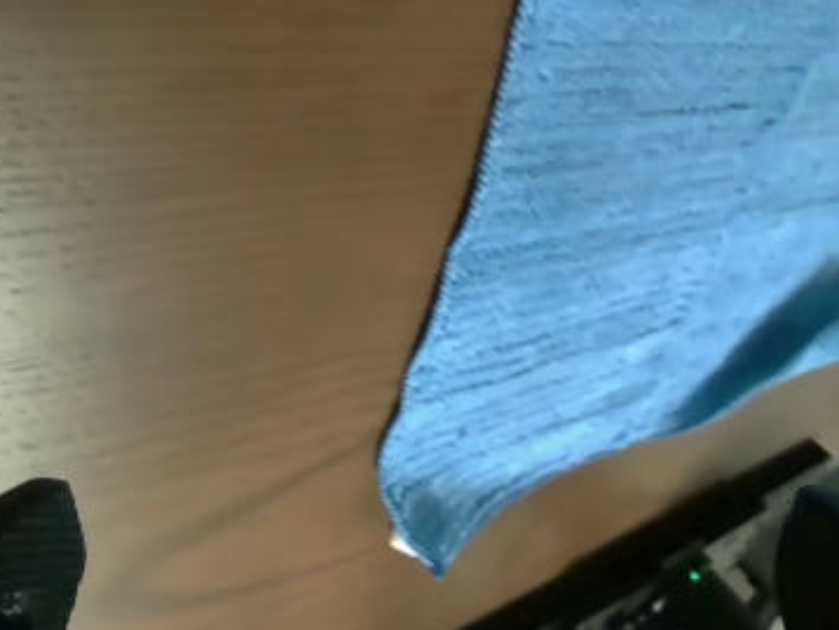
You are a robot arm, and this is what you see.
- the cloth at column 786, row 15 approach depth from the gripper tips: 191 millimeters.
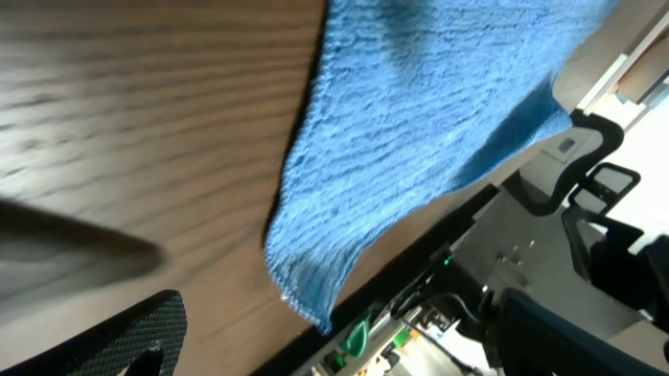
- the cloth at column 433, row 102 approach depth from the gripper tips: 81 millimeters.
